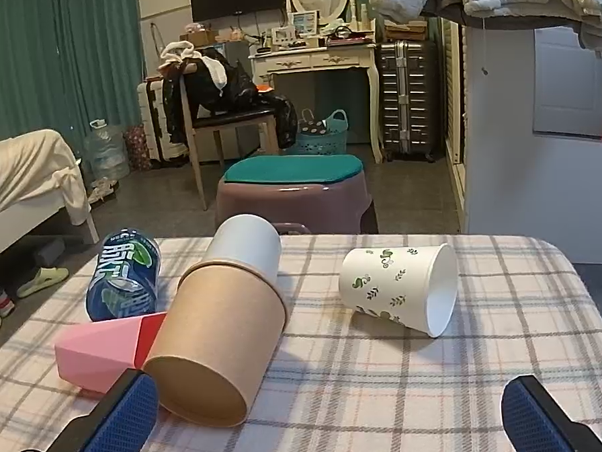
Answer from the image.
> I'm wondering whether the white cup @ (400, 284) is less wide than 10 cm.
yes
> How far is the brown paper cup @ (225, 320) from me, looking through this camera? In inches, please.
10
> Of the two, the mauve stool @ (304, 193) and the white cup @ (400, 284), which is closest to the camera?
white cup
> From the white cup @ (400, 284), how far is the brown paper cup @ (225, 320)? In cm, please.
13
